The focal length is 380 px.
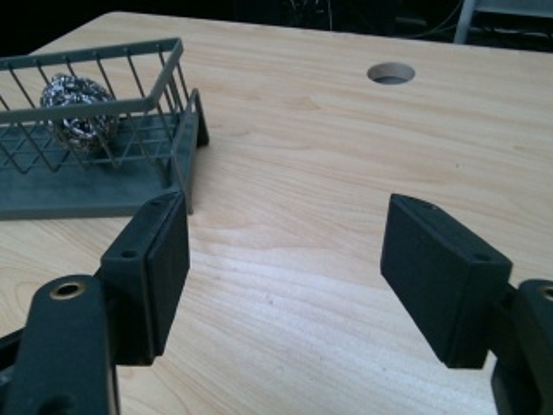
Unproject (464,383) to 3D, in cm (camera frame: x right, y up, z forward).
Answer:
(9.6, -9.0, 19.7)

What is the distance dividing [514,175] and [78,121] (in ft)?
1.067

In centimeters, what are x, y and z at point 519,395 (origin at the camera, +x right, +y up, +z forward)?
(4.0, -3.1, 6.5)

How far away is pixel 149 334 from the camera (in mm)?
72

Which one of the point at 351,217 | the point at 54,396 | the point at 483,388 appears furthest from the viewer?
the point at 351,217

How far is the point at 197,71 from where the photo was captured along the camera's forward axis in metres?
0.469

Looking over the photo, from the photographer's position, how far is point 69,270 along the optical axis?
0.270 m

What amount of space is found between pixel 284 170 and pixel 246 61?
0.221 metres

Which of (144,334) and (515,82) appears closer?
(144,334)

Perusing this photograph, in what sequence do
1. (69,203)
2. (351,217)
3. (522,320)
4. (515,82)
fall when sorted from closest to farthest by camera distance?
1. (522,320)
2. (351,217)
3. (69,203)
4. (515,82)

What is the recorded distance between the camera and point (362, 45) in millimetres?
469

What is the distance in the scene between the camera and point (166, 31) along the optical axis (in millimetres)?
574

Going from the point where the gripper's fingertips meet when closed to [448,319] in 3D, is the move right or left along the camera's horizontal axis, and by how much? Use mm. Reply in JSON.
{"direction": "right", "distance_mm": 32}

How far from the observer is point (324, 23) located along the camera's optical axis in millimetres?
1891

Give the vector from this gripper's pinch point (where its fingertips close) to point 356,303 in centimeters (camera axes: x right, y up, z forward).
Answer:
(4.6, -5.2, 11.9)

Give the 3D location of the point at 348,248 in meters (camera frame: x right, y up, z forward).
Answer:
(0.049, -0.028, 0.261)

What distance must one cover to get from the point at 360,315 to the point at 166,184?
173 millimetres

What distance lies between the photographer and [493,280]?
7.2 cm

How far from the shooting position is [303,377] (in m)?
0.205

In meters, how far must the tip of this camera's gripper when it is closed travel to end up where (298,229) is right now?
0.165

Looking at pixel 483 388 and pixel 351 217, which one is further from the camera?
pixel 351 217

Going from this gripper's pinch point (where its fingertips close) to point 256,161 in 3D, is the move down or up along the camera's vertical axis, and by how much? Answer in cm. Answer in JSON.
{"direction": "up", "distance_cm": 4.7}

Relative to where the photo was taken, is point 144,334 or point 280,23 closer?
point 144,334

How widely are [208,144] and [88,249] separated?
145 mm

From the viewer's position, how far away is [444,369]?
7.96 inches

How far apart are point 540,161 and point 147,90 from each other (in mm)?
403

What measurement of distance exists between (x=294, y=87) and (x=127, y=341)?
382mm
